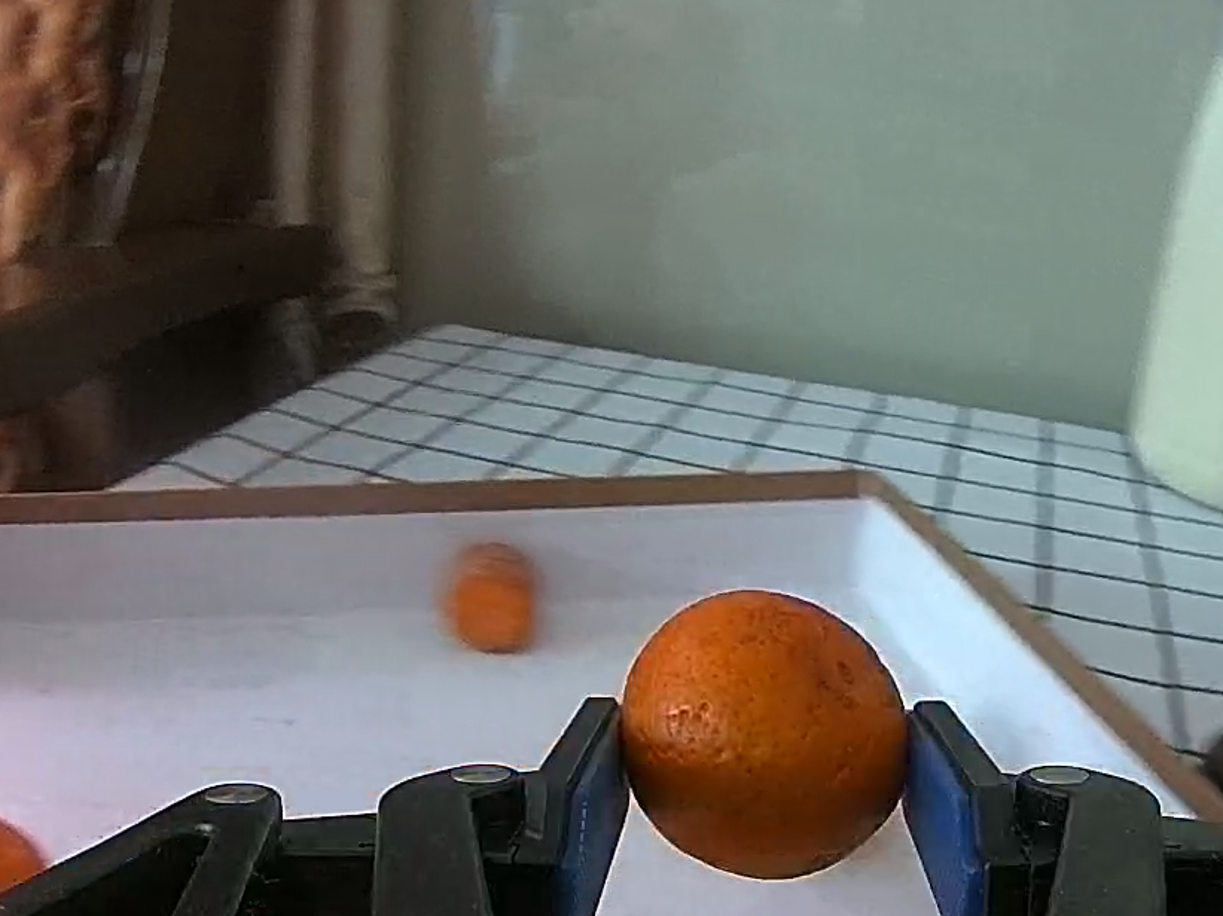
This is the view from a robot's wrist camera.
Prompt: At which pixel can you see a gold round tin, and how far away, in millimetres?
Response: gold round tin not found

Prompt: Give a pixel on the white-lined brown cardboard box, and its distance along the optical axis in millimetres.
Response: (1006,605), 312 mm

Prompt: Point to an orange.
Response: (761,730)

